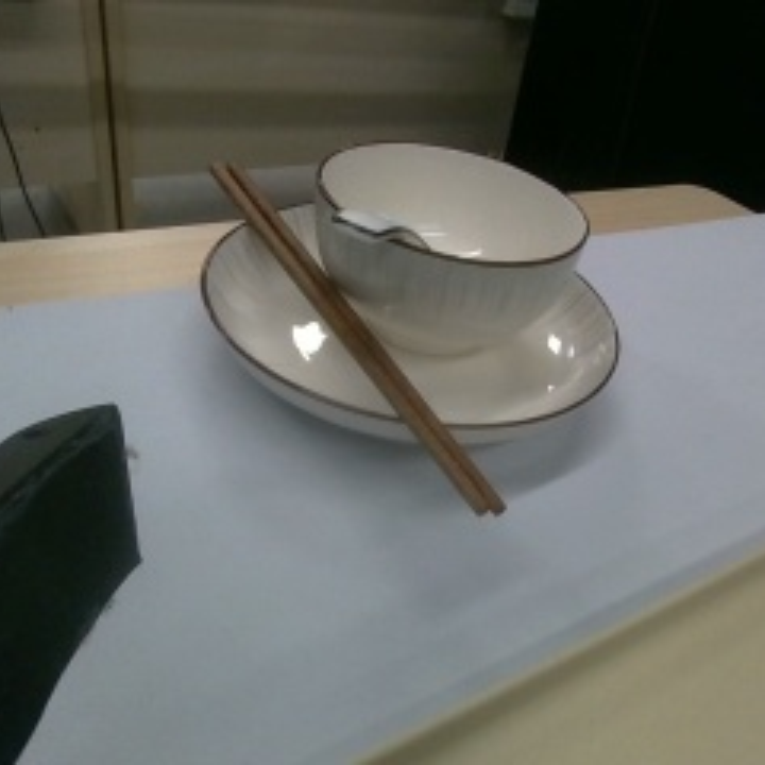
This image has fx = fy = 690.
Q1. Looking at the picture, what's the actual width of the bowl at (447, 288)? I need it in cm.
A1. Something like 10.7 cm.

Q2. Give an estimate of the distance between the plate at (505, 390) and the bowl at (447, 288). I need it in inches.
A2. About 2.5 in.

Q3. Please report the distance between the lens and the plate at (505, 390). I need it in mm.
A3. It's roughly 297 mm from the lens.

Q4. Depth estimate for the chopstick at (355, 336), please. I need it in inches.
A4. About 10.0 in from the camera.

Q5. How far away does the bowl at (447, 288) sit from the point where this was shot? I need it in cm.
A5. Maybe 25.2 cm.

